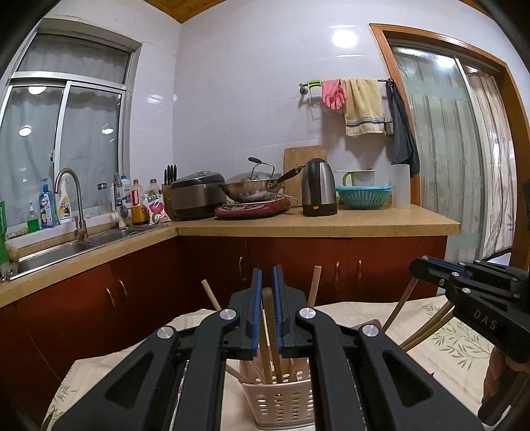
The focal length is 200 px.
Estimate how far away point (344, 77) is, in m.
0.945
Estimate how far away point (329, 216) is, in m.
0.761
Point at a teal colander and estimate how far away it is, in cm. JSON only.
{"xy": [363, 196], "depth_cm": 82.8}
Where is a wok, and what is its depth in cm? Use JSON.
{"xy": [252, 189], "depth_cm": 92.0}
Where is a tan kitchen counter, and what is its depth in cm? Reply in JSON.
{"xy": [331, 224], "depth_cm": 63.3}
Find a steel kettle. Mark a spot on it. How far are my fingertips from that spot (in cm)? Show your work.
Where the fingertips would meet: pixel (265, 276), depth ≈ 13.1 cm
Steel kettle: pixel (319, 187), depth ≈ 75.9 cm
Forward = object depth − fingertip depth = 75.9 − 13.1 = 62.8 cm
Right of the fingertips ≈ 20.5 cm
Down from the fingertips ≈ -17.2 cm
Distance = √(forward² + right² + down²) = √(62.8² + 20.5² + (-17.2)²) = 68.3 cm
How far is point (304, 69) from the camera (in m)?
1.021
